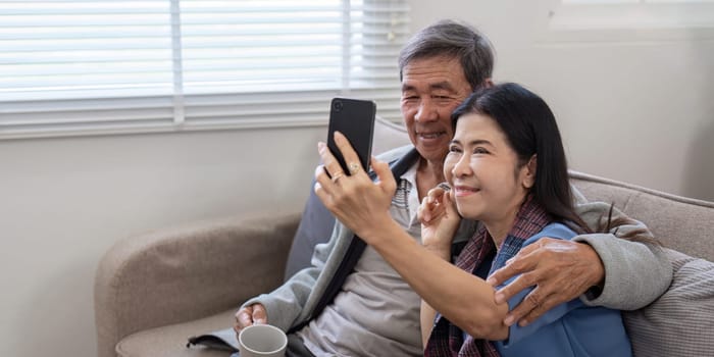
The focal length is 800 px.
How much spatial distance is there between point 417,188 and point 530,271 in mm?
569

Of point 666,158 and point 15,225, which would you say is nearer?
point 15,225

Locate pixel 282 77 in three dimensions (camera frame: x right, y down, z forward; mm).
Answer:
(-221, -299, 2357)

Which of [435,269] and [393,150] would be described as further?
[393,150]

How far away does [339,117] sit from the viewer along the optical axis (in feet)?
4.43

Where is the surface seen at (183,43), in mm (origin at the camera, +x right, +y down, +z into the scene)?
(-486, -378, 2238)

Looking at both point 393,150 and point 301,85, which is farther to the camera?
point 301,85

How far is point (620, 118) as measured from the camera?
273 cm

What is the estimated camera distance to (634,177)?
9.20ft

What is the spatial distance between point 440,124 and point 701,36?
1.55 metres

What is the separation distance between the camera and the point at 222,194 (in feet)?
7.80

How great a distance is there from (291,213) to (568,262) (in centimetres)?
114

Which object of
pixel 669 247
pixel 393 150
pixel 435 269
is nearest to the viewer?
pixel 435 269

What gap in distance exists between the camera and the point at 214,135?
2.32m

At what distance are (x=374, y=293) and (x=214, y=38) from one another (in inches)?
37.9

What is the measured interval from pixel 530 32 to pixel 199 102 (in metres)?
1.07

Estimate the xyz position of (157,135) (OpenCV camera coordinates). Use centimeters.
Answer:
(-56, -12, 226)

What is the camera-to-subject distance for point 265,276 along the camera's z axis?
2.21 meters

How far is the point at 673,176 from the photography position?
2.86 m

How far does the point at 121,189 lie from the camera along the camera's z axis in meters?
2.27

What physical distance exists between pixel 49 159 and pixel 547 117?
1.41 m

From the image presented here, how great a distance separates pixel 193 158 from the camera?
2.31m

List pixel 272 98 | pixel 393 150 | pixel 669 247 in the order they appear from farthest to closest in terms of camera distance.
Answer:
1. pixel 272 98
2. pixel 393 150
3. pixel 669 247
